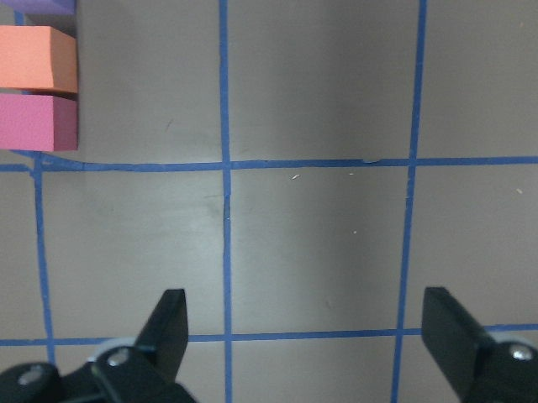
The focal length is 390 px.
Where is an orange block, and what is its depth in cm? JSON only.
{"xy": [38, 54], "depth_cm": 40.9}
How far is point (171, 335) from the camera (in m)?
0.123
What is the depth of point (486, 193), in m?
0.521
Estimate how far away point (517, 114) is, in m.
0.503
